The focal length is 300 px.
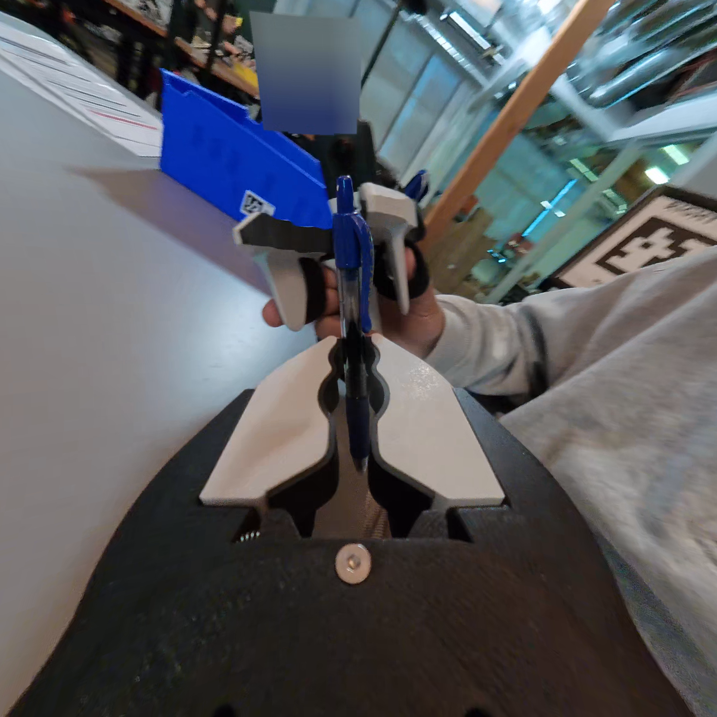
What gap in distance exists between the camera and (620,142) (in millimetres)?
3163

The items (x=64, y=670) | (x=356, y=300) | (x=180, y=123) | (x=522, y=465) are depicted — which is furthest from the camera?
(x=180, y=123)

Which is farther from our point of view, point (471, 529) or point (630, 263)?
point (630, 263)

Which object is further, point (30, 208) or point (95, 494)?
point (30, 208)

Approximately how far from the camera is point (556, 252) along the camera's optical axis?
3781 mm

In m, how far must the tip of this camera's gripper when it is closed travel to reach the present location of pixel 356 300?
0.03

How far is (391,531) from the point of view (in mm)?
195

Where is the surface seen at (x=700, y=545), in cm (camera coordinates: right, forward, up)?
(17.1, 15.1, -9.4)

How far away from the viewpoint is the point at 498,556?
54 millimetres

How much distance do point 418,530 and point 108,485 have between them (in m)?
0.14

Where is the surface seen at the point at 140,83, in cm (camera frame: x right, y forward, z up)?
(-174.8, 240.8, 220.5)

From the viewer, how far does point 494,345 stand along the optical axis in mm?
326

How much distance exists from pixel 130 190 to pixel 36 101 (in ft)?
0.55

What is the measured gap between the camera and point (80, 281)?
0.20 m

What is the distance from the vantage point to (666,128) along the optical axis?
8.578 feet

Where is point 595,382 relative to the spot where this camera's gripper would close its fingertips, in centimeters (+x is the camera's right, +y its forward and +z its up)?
(19.2, 9.8, -2.9)

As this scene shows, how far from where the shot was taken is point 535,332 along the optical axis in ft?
1.16

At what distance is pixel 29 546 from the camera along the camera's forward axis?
4.18 inches

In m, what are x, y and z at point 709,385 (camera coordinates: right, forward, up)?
(0.218, 0.187, -0.017)

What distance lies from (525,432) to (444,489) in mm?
240

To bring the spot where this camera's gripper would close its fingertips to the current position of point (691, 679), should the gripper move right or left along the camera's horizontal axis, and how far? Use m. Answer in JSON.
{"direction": "right", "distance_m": 0.154}

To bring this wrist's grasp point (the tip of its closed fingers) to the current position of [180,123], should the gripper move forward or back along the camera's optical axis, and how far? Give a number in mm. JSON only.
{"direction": "forward", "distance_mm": 209}

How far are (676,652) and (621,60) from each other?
13.661 feet

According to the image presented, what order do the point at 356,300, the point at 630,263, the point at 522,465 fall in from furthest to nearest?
the point at 630,263 → the point at 356,300 → the point at 522,465

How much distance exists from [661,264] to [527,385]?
0.565 feet

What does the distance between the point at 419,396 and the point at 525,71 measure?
16.940ft

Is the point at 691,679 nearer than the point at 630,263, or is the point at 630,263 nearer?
the point at 691,679
